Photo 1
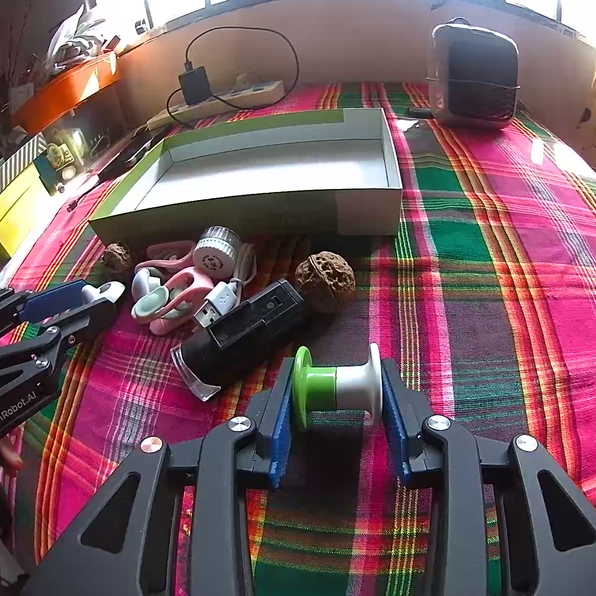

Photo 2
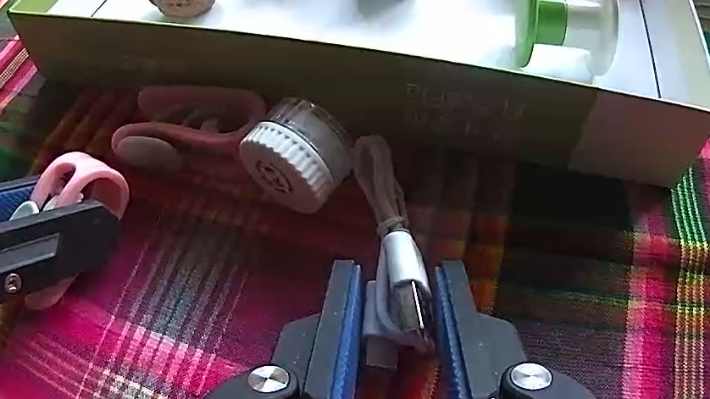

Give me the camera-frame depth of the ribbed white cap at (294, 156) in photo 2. 12.4cm
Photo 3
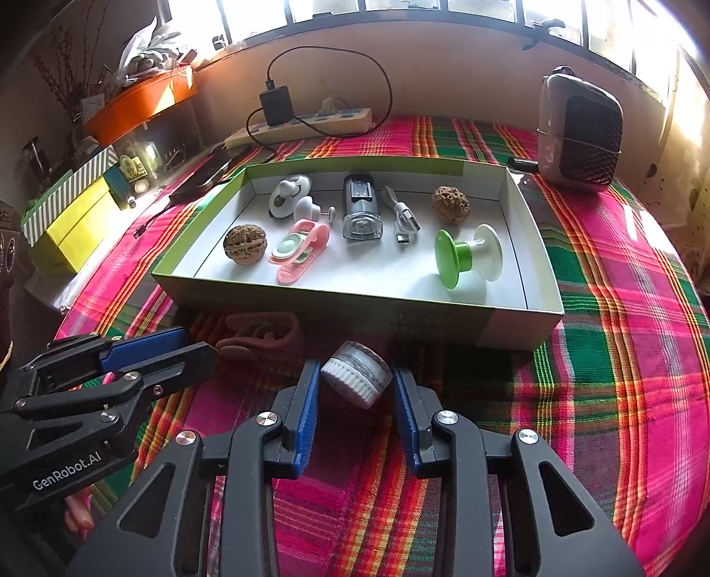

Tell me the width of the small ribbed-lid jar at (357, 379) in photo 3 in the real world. 2.6cm
